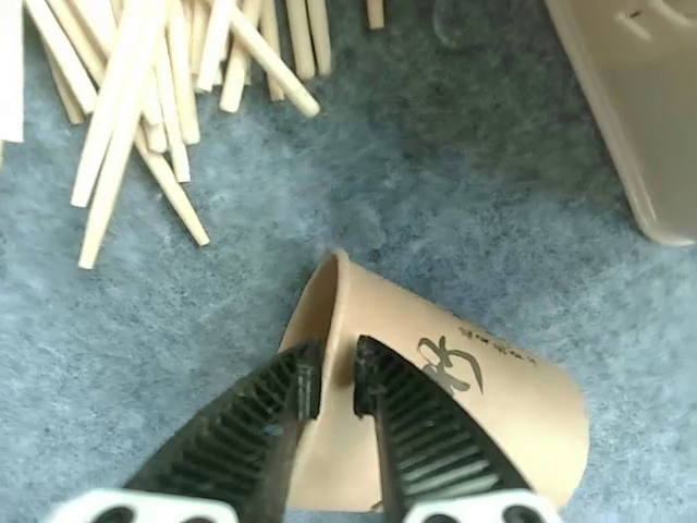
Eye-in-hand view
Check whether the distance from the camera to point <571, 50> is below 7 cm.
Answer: nope
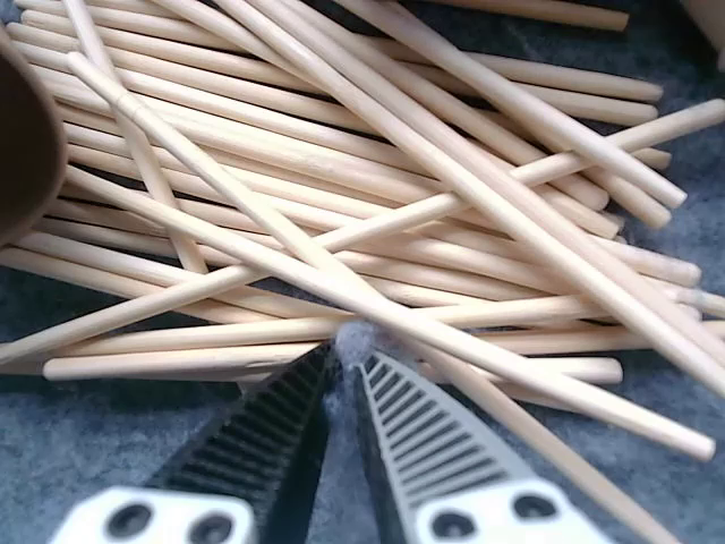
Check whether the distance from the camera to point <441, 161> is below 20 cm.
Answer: yep
